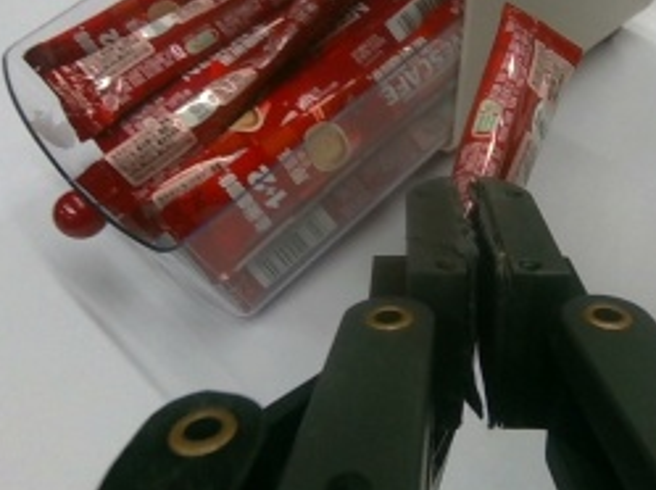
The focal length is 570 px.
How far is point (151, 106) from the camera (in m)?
0.216
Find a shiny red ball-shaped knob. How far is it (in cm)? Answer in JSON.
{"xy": [80, 219], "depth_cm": 19.1}
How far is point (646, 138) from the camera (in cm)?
26.5
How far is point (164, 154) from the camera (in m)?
0.182
